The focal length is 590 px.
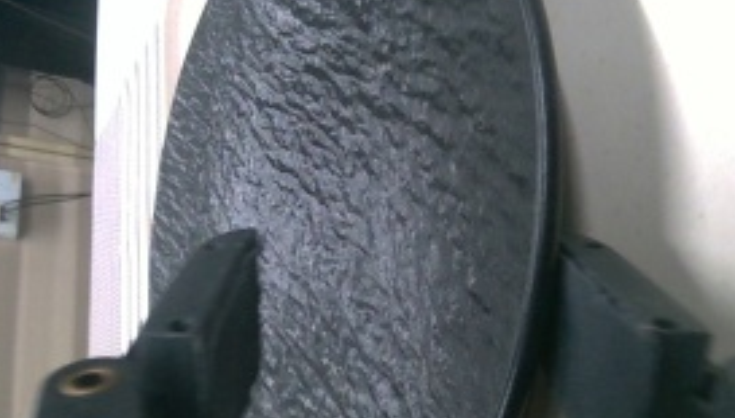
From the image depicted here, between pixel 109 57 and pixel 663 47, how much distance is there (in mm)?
511

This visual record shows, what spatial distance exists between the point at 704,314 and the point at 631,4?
0.06 meters

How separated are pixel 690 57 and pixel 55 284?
1.57 meters

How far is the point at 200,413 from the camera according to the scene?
7.6cm

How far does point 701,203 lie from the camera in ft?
0.31

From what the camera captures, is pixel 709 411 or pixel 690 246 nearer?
pixel 709 411

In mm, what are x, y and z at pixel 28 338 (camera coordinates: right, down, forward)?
(-805, 306, 1324)

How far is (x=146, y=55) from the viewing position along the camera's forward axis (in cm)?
40.3

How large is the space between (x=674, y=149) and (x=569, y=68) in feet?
0.09

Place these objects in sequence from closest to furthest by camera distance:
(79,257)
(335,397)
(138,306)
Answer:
(335,397), (138,306), (79,257)

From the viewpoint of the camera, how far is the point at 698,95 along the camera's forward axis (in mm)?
97

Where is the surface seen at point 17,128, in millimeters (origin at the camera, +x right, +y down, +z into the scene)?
(-932, -215, 1511)

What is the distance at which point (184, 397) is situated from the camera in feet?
0.25

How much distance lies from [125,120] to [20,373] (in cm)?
114.2

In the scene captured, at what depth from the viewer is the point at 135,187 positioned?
0.39 m

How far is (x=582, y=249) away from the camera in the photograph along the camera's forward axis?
0.09 meters

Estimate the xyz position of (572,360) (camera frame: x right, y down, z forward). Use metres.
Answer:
(0.029, 0.021, 0.083)

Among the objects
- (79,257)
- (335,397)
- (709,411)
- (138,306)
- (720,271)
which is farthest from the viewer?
(79,257)

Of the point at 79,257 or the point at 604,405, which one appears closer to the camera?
the point at 604,405

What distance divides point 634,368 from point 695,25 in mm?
61

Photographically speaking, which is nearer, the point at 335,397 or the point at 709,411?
the point at 709,411

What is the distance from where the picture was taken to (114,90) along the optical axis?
47.9cm

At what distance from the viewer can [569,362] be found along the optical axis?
84 mm
